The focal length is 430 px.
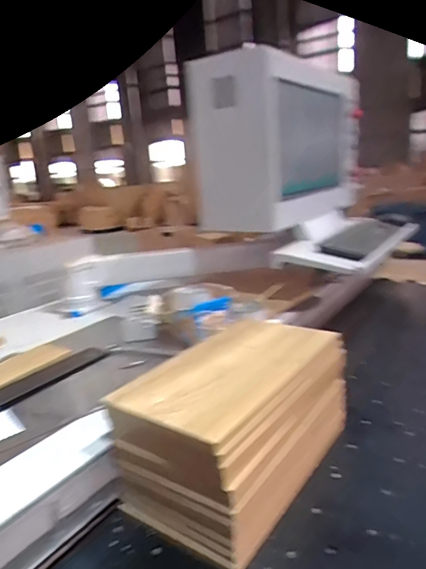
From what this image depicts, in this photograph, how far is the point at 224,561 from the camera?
1.687ft

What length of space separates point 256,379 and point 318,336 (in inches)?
6.30

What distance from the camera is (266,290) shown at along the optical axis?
1.201m

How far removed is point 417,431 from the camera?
2.468 feet

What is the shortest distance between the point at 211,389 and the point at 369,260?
1094 mm

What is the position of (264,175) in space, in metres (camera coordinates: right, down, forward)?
(0.123, -0.258, 1.022)

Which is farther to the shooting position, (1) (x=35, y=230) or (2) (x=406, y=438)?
(1) (x=35, y=230)

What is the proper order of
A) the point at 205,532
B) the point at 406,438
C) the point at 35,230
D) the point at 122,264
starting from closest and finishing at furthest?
the point at 205,532
the point at 406,438
the point at 122,264
the point at 35,230

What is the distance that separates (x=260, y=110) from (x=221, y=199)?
288 mm

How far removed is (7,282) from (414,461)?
1.976m

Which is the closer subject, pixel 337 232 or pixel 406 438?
pixel 406 438

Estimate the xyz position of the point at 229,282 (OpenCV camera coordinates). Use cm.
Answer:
(5.0, -0.5, 127.7)

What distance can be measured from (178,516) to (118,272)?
1442 mm

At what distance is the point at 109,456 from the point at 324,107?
100.7cm

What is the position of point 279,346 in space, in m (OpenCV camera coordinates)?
(0.108, 0.101, 0.702)

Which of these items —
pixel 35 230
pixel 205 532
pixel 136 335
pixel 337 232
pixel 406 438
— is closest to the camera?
pixel 205 532

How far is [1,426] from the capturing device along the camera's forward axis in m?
0.672

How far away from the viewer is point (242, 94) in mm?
964

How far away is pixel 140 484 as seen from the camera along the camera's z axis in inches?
22.55

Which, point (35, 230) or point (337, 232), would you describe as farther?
point (35, 230)

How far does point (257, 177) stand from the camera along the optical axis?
1042 mm

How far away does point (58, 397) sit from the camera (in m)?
0.745

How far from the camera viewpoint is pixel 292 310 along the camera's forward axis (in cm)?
111.3
